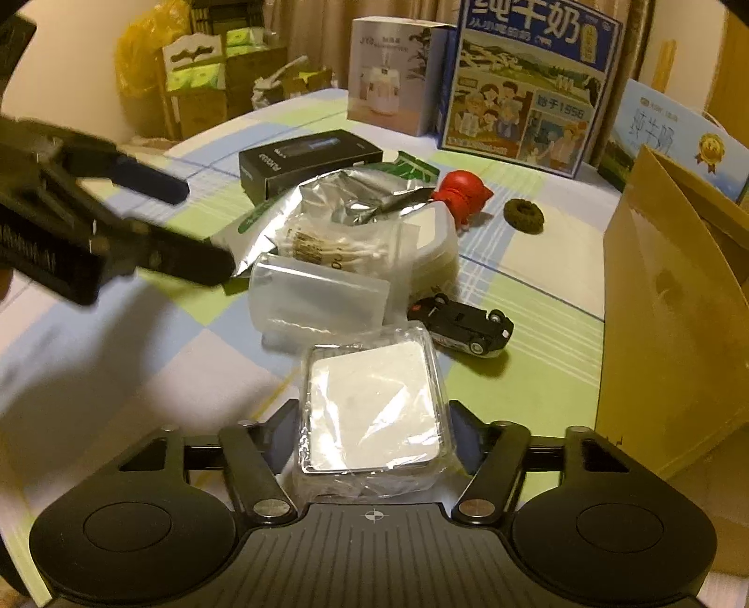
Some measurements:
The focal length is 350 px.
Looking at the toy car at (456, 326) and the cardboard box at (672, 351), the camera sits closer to the cardboard box.
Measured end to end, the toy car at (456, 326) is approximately 6.2cm.
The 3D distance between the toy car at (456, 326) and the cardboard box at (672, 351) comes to 12.3cm.
